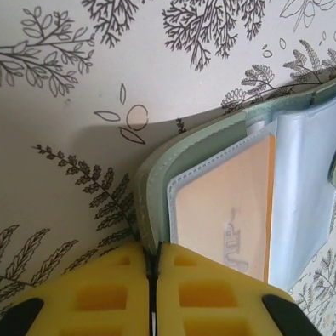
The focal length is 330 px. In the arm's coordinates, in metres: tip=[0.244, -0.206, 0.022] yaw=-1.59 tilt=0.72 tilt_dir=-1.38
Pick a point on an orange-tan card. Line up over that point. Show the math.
Orange-tan card: at (224, 206)
Spot straight below the gripper: (131, 245)
Gap right in the picture ≈ 0.030 m
Gap up in the picture ≈ 0.008 m
Picture right, in the arm's axes = (cos(yaw), sin(yaw)) = (cos(-1.59), sin(-1.59)) = (-0.019, -1.000)
Picture up, in the arm's axes = (-sin(yaw), cos(yaw)) = (1.000, -0.019)
Move = gap right × picture right + gap up × picture up = 0.030 × (-0.019, -1.000) + 0.008 × (1.000, -0.019) = (0.007, -0.030) m
Target = tip + move = (0.244, -0.206) + (0.007, -0.030) = (0.251, -0.236) m
Length of the move = √(0.007² + (-0.030)²) = 0.031 m
Lined up already (within 0.02 m)? 0.031 ≥ 0.02, so no
